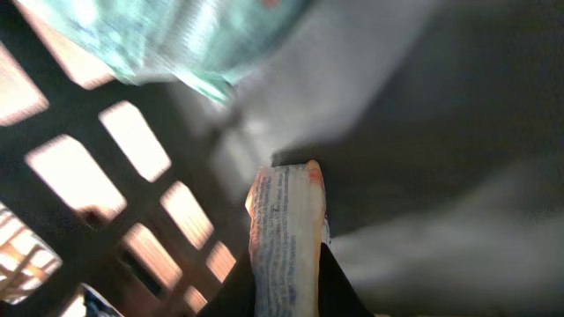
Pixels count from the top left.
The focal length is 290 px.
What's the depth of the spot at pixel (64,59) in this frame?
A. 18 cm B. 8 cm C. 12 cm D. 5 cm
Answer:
B.
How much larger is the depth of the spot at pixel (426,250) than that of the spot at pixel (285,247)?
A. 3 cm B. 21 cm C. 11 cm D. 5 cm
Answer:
D.
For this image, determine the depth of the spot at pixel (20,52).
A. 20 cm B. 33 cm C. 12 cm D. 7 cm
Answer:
D.
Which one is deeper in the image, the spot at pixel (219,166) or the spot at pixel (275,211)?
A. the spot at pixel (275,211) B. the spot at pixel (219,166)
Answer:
B.
